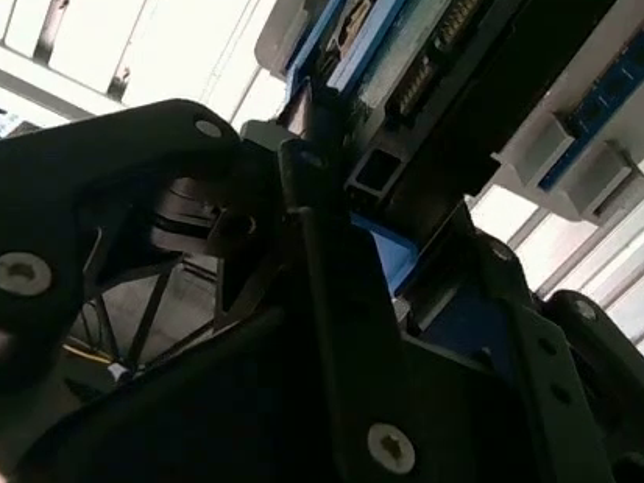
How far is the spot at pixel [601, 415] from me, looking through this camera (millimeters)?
~105 millimeters
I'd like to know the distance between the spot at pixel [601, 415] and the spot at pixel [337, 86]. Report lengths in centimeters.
~9.0 centimeters
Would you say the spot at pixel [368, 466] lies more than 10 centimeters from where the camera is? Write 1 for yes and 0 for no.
0
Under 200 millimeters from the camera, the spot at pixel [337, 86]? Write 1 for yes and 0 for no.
1
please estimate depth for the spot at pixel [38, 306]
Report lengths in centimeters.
~6.6 centimeters
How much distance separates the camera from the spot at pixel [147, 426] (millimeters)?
~64 millimeters
